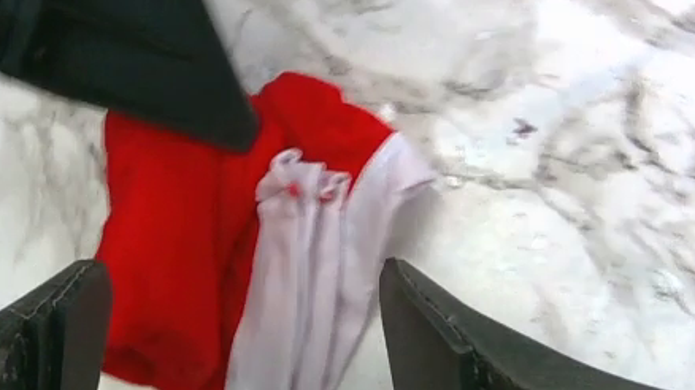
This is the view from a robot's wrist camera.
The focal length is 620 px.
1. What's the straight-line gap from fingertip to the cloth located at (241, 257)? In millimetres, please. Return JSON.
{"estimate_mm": 67}
